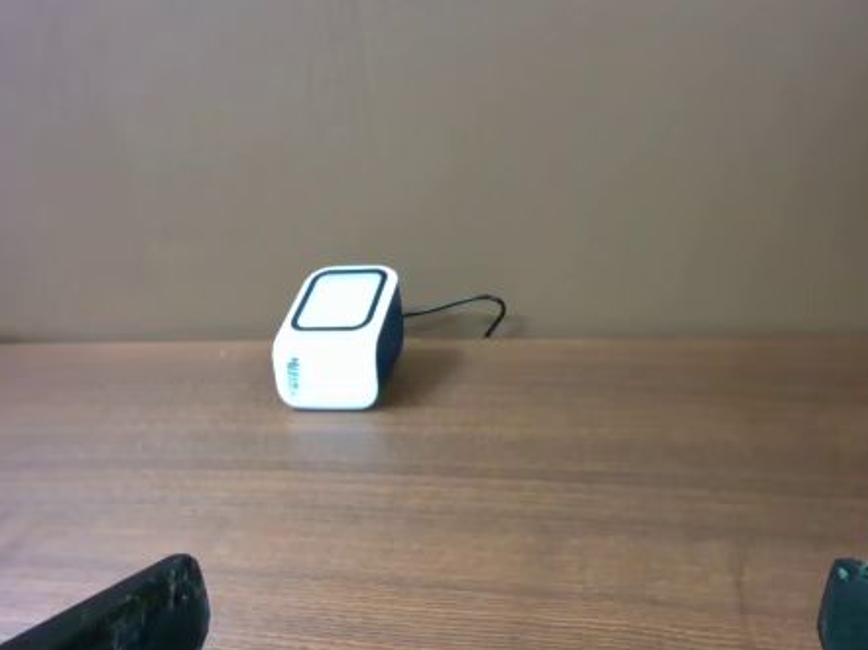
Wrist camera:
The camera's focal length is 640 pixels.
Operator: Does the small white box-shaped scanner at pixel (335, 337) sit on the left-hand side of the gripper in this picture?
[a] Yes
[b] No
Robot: [a] Yes
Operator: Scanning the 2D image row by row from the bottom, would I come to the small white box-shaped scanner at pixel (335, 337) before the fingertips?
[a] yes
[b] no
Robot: [b] no
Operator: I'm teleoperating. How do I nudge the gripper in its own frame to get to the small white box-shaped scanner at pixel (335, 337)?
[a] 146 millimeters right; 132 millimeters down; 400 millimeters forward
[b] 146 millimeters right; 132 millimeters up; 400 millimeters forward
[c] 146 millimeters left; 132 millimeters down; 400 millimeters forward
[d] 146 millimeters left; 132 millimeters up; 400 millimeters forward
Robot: [c] 146 millimeters left; 132 millimeters down; 400 millimeters forward
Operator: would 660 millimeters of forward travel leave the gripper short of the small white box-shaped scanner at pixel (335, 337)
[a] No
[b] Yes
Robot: [a] No
